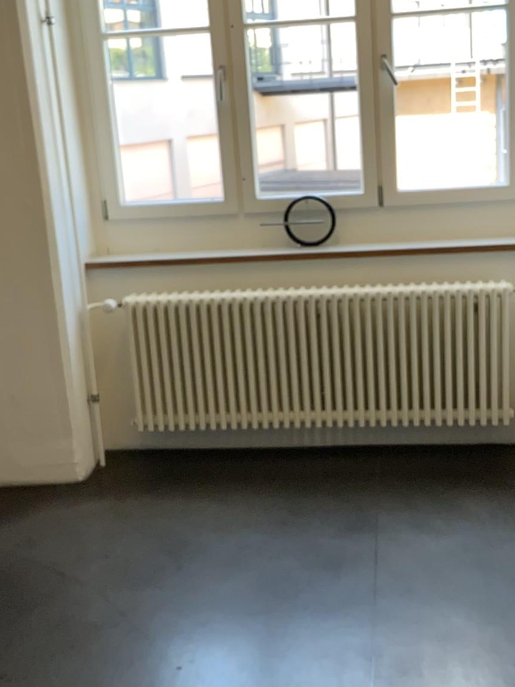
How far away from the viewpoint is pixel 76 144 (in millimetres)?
4144

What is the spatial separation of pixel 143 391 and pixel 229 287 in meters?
0.58

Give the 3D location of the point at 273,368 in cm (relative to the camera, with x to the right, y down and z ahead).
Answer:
(7, 11, 407)

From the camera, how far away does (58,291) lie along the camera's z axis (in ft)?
12.8

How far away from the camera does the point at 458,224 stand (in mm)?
4072

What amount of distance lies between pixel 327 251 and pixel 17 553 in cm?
173

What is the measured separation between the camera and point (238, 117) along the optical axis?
411cm

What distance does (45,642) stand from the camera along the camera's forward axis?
114 inches

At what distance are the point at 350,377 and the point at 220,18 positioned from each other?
1603mm

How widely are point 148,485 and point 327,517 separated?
2.74 feet

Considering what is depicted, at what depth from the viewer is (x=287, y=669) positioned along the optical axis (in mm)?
2673

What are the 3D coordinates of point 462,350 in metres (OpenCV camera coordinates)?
(0.86, 0.03, 3.99)

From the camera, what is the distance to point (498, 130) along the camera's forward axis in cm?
402

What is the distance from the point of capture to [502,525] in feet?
11.2

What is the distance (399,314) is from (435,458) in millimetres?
628

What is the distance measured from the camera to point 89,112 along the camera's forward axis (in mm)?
4148

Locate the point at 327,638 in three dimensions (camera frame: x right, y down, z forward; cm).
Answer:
(20, 85, 281)
